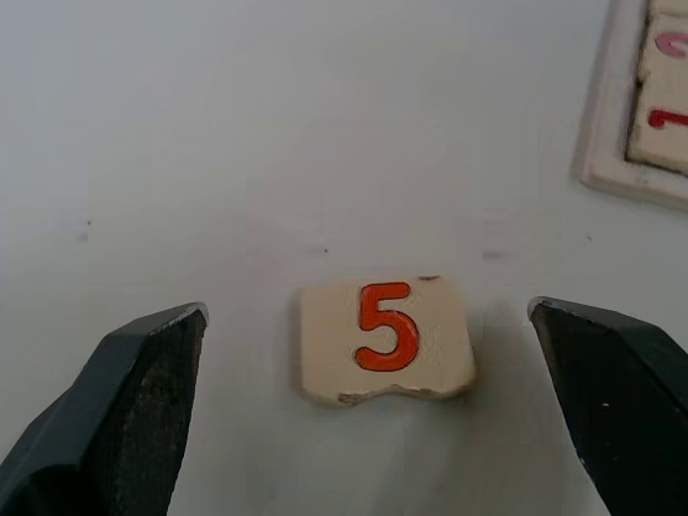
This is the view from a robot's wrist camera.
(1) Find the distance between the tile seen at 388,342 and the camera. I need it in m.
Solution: 0.101 m
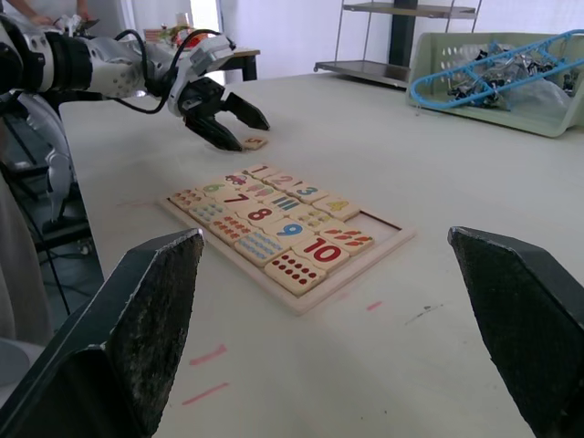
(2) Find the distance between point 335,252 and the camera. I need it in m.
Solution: 0.254 m
